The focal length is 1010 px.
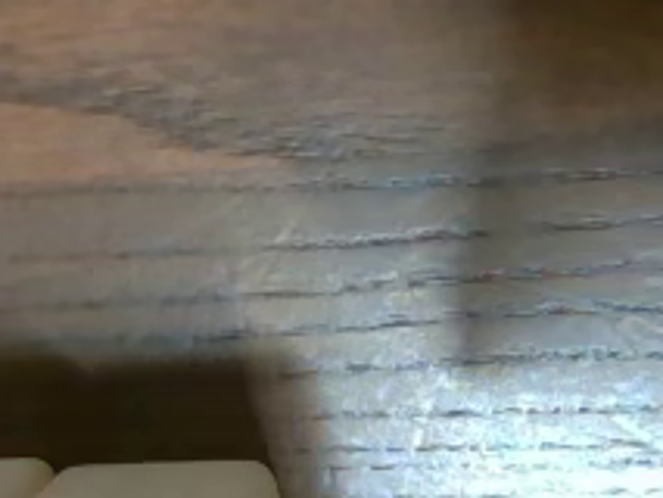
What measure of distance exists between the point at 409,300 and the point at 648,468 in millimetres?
36

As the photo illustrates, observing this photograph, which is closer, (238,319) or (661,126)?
(661,126)

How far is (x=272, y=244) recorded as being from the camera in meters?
0.124

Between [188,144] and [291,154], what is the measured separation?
0.039ft

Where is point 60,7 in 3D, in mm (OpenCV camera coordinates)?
(-28, -26, 123)

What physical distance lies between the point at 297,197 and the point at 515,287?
2.7 centimetres

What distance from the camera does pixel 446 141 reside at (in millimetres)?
114

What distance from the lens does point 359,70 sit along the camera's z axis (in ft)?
0.375

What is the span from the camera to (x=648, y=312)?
0.112 meters

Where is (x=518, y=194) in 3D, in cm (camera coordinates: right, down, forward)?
(2.1, -0.6, 11.3)

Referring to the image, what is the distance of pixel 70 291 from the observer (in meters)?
0.135

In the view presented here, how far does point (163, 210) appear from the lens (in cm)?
12.7

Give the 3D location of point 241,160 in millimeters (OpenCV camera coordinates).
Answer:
(-9, -10, 122)

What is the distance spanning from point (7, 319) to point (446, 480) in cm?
5.8

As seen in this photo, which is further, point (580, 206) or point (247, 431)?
point (247, 431)

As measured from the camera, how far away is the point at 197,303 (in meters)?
0.130

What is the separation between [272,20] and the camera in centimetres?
11.6

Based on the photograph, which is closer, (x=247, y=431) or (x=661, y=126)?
(x=661, y=126)

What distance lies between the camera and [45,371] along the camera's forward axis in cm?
14.0

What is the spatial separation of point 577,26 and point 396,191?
0.028 m
